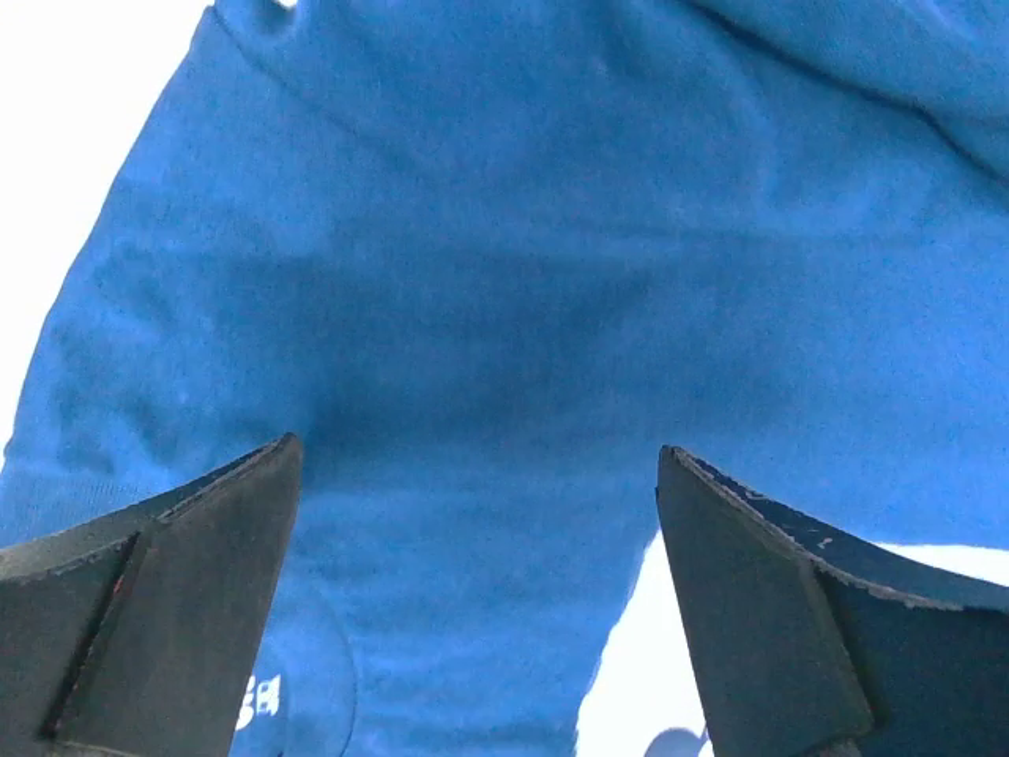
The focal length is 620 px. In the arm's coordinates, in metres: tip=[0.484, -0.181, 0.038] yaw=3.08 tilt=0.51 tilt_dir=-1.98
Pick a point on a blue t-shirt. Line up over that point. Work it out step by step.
Blue t-shirt: at (498, 251)
Going straight down, the gripper lands at: (466, 415)
Offset right in the picture ~ 0.009 m
Offset up in the picture ~ 0.045 m
Picture right, in the arm's axes = (cos(yaw), sin(yaw)) = (cos(3.08), sin(3.08)) = (-0.998, 0.062)
Picture up, in the arm's axes = (-sin(yaw), cos(yaw)) = (-0.062, -0.998)
Move = offset right * picture right + offset up * picture up = 0.009 * (-0.998, 0.062) + 0.045 * (-0.062, -0.998) = (-0.012, -0.044) m
Goal = tip + move = (0.484, -0.181) + (-0.012, -0.044) = (0.472, -0.225) m
Distance to move = sqrt((-0.012)**2 + (-0.044)**2) = 0.046 m
Lined up before the move (within 0.02 m)? 0.046 >= 0.02, so no
